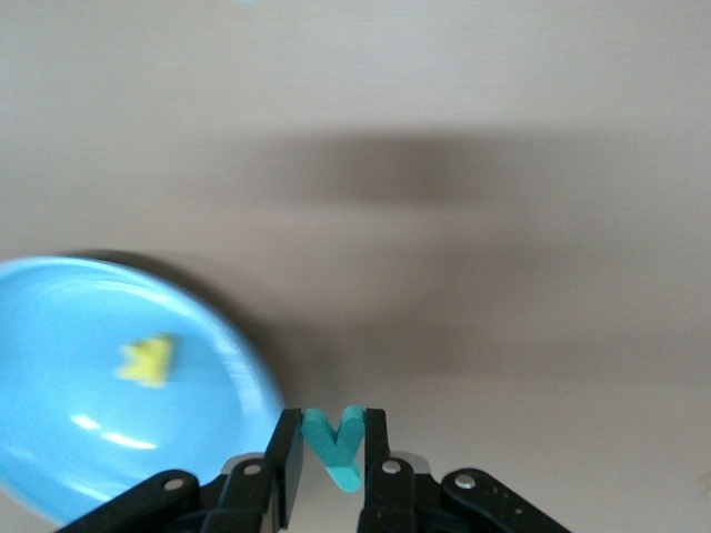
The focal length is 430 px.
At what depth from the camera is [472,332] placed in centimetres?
22.1

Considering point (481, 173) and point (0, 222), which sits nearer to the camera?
point (481, 173)

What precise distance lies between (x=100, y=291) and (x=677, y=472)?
13.10 inches

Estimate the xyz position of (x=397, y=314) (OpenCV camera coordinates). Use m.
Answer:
(0.020, 0.022, 0.222)

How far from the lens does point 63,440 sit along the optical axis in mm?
271

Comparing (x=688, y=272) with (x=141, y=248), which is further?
(x=141, y=248)

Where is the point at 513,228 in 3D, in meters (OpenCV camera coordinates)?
(0.072, -0.020, 0.199)

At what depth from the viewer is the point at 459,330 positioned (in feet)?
0.727

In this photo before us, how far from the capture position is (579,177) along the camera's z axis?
0.188 meters

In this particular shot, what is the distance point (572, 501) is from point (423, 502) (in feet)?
0.657

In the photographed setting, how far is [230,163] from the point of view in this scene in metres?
0.202

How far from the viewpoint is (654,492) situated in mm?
246

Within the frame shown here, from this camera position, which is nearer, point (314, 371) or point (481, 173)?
point (481, 173)

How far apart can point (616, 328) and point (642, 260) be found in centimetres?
3.6

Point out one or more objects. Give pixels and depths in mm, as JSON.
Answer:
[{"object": "blue plate", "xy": [67, 445], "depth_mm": 272}, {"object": "yellow letter", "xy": [148, 360], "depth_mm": 238}]

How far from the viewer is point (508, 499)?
0.334 feet

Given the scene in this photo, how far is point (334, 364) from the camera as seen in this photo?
9.34 inches

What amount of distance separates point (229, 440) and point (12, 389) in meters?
0.135
